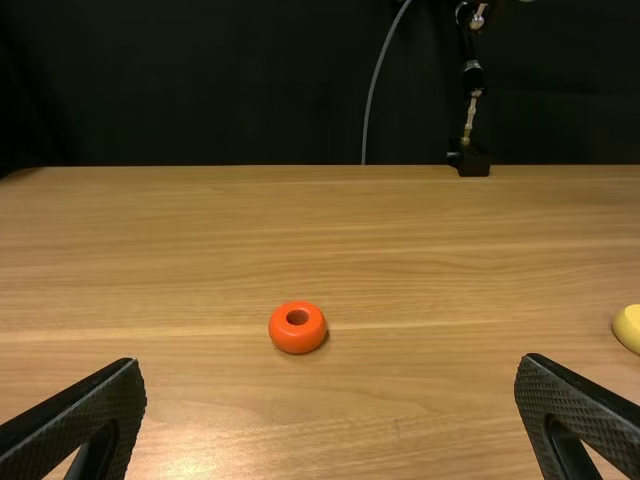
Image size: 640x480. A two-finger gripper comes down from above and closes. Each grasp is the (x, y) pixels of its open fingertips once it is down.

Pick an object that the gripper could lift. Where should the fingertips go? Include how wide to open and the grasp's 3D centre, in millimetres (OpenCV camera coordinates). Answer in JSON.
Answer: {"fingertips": [[255, 335], [338, 332]], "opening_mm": 63, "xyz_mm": [-20, 73, 299]}

